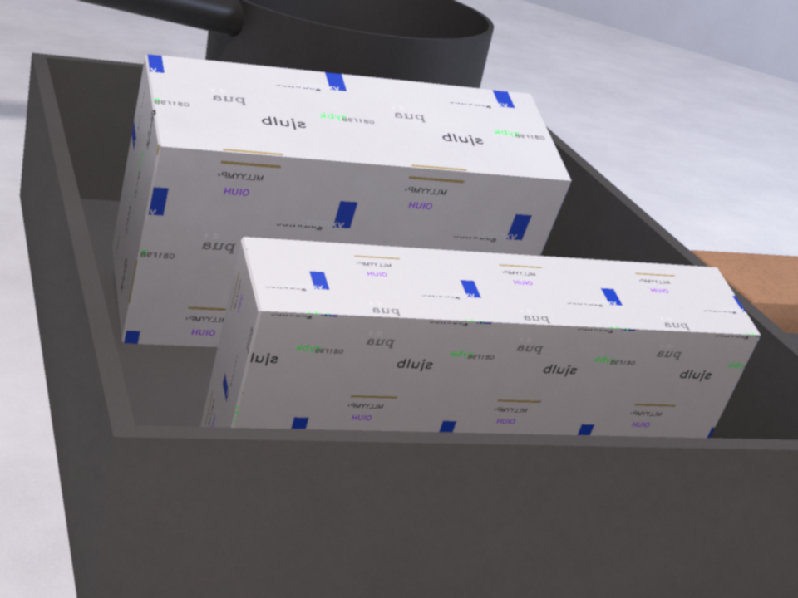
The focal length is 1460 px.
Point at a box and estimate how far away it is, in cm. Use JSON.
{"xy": [313, 178], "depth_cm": 56.7}
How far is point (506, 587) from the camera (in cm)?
44.9
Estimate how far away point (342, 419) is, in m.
0.478
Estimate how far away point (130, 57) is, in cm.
103.0
